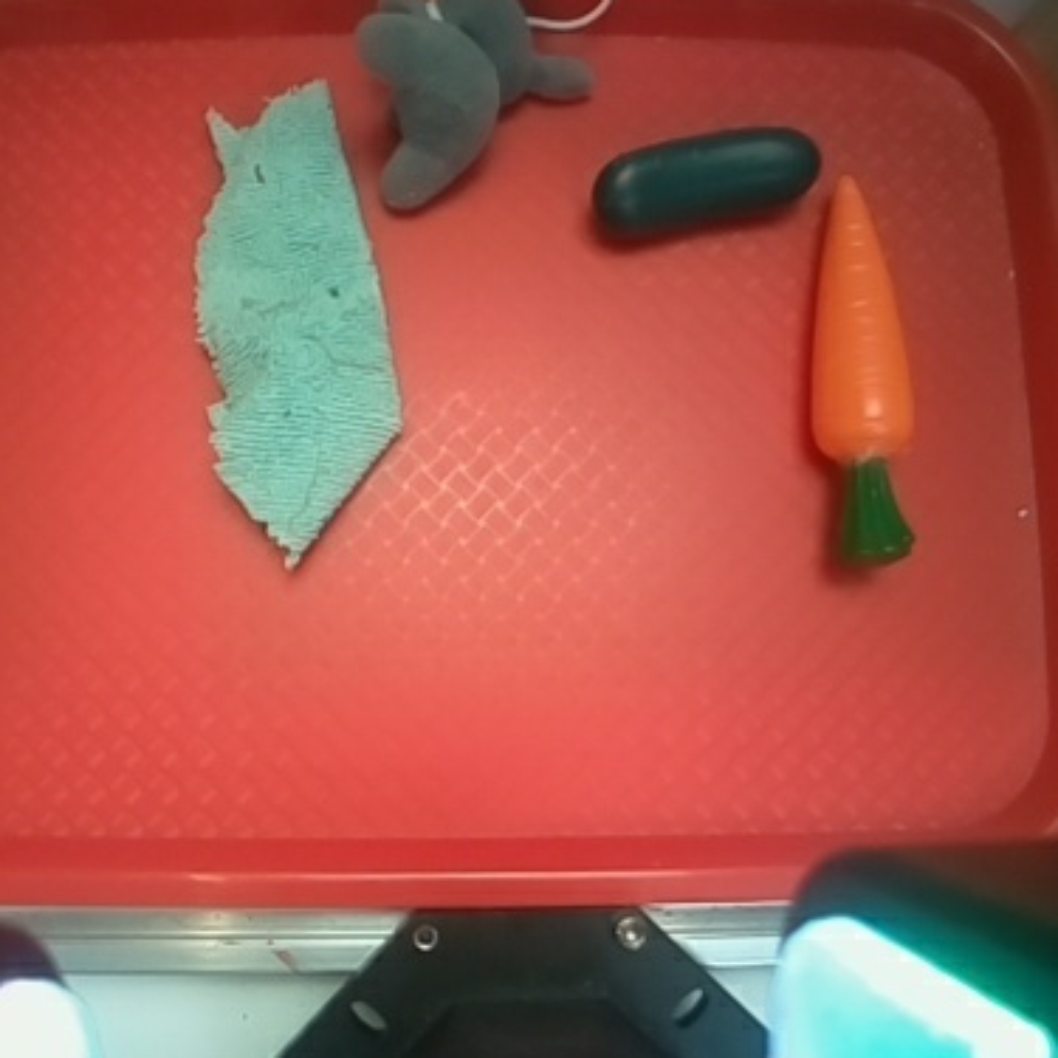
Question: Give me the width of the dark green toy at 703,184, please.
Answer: Just about 26 millimeters.

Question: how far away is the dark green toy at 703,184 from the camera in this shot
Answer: About 277 millimeters from the camera.

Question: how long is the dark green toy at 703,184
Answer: 71 millimeters.

